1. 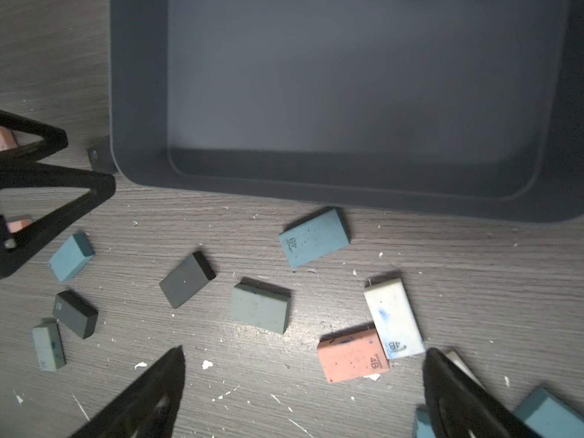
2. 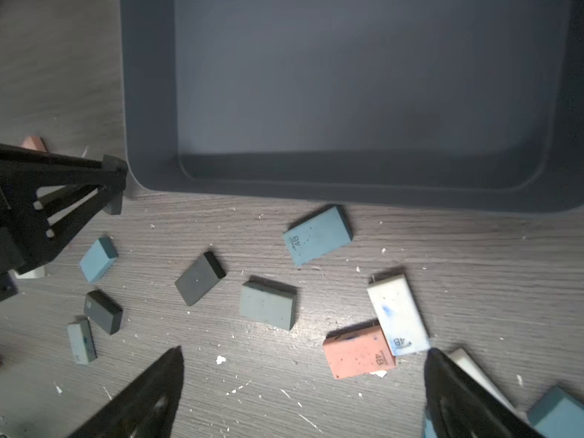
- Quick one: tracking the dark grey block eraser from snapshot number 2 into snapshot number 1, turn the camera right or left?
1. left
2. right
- 2
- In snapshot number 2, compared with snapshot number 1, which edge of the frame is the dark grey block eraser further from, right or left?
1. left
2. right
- 2
